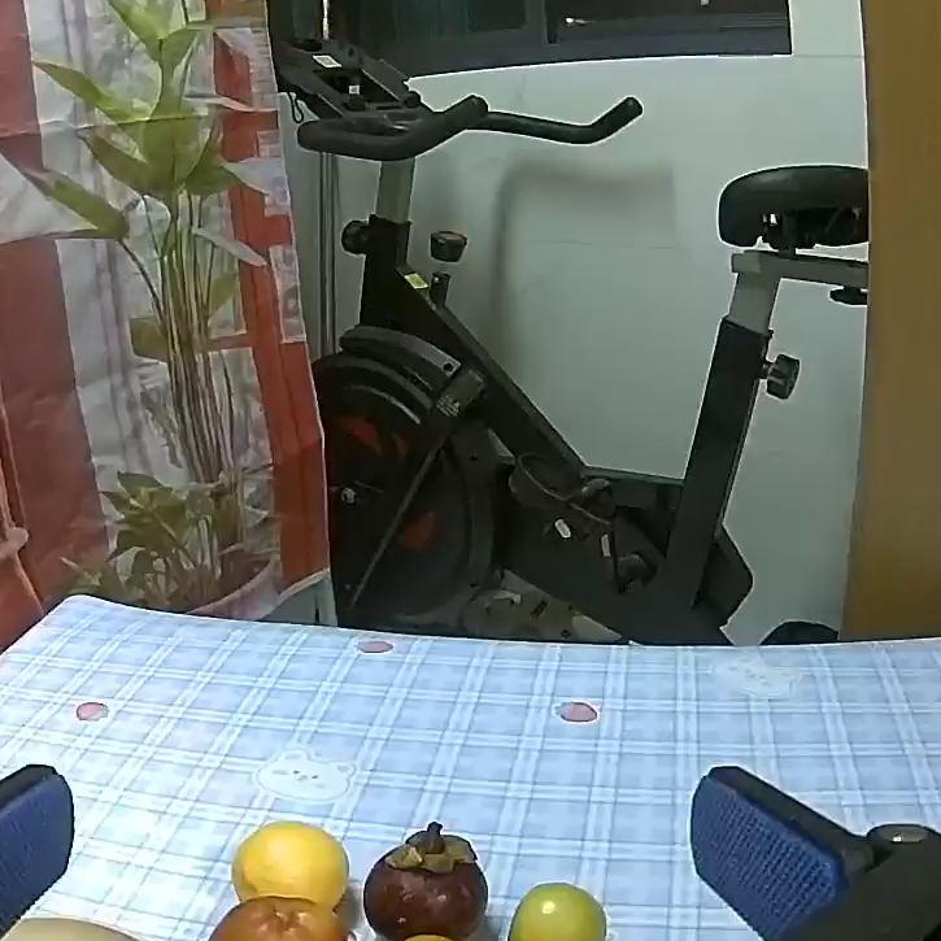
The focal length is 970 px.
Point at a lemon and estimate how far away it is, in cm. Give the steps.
Position in the image: (287, 859)
Edge pixels: (233, 857), (348, 869)
Apparent span = √((348 − 233)² + (869 − 857)²) = 116 px
True span ≈ 5.8 cm
Depth = focal length × true span / apparent span = 970 × 5.8 / 116 = 48.5 cm
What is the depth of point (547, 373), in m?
1.625
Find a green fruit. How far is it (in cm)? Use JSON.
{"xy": [561, 924], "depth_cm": 40.9}
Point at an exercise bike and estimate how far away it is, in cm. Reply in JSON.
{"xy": [460, 491], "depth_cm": 146.2}
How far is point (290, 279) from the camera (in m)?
1.375
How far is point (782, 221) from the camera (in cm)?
93.7
